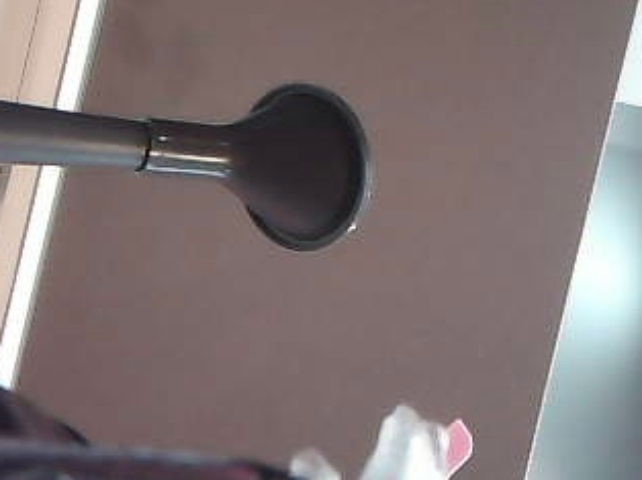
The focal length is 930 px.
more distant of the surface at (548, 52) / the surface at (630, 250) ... The surface at (630, 250).
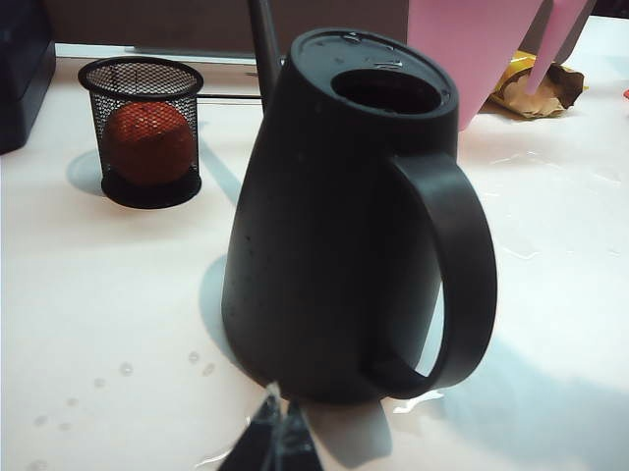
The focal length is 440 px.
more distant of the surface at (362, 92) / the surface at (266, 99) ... The surface at (266, 99).
